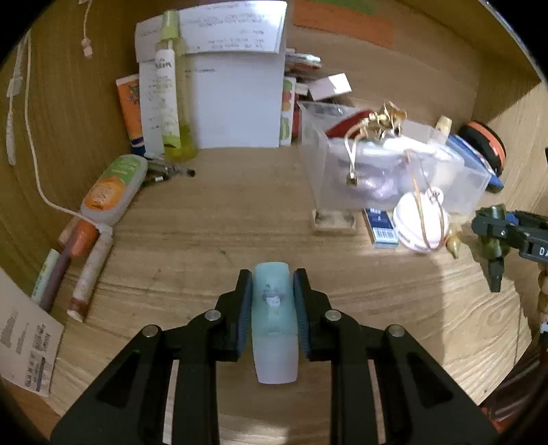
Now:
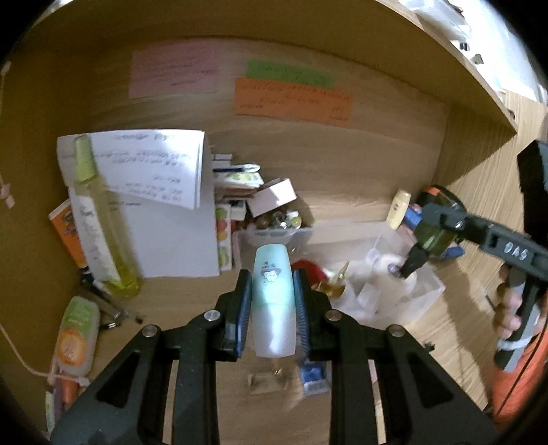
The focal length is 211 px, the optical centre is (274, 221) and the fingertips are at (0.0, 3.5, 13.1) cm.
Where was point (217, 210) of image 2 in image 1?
[284, 81]
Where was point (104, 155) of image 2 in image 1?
[191, 22]
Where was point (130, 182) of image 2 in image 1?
[213, 40]
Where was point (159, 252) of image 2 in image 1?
[221, 122]
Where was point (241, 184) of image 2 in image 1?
[308, 62]
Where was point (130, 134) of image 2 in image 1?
[220, 5]
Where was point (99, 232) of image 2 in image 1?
[172, 82]
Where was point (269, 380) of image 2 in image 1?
[335, 217]
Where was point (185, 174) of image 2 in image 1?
[269, 27]
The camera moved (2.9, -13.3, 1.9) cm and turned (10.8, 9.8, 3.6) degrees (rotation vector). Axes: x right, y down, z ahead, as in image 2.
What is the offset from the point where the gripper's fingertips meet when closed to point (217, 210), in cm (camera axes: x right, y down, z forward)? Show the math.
In image 1: (284, 81)
Lens distortion: too large to triangulate
Depth ≈ 26.5 cm
Right of the camera = (x - centre x) · depth / focal length = (217 - 274) · 26.5 / 211 = -7.2 cm
Down from the camera = (y - centre y) · depth / focal length = (210 - 221) · 26.5 / 211 = -1.4 cm
Offset = (right, down, depth) - fingertips = (-7.2, -1.4, 26.5) - (0.0, 3.5, 13.1) = (-7.2, -4.9, 13.4) cm
Between the fingers? no
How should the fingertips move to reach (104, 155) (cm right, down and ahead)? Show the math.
In image 1: (191, 22)
Lens distortion: too large to triangulate
Depth ≈ 15.3 cm
Right of the camera ≈ -17.0 cm
Down from the camera ≈ -6.6 cm
Offset = (right, down, depth) - fingertips = (-17.0, -6.6, 15.3) - (0.0, 3.5, 13.1) = (-17.0, -10.1, 2.2) cm
Between the fingers? no
